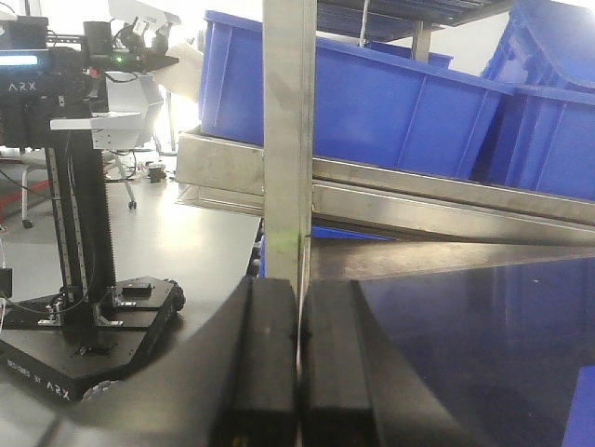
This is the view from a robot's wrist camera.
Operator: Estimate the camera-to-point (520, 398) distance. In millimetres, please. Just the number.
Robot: 310
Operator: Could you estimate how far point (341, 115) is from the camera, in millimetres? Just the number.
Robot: 685
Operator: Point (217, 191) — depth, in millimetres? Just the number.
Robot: 665
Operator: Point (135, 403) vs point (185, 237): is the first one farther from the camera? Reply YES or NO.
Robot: NO.
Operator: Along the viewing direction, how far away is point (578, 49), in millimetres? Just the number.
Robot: 877
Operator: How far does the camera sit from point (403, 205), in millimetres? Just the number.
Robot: 613
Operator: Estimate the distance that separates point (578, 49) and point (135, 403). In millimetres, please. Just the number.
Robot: 1043
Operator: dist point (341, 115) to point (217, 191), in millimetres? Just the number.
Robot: 215
